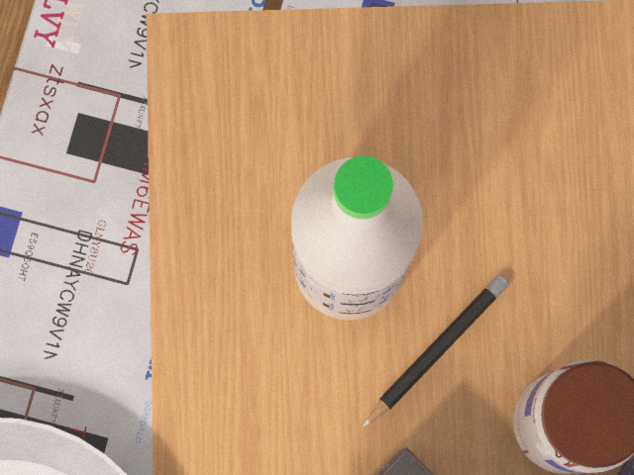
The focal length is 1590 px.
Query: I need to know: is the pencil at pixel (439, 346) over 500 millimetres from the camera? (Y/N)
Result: Y
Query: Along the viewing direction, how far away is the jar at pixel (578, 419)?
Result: 956 millimetres
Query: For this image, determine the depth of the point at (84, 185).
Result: 1111 millimetres
